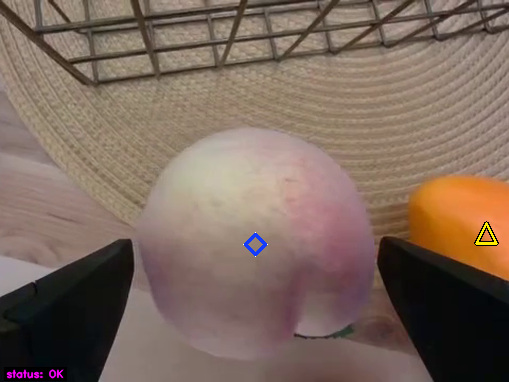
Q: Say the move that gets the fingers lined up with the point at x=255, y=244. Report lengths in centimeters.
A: left 0.2, up 1.0
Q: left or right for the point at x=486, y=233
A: right
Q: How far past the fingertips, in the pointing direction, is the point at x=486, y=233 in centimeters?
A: 0.6
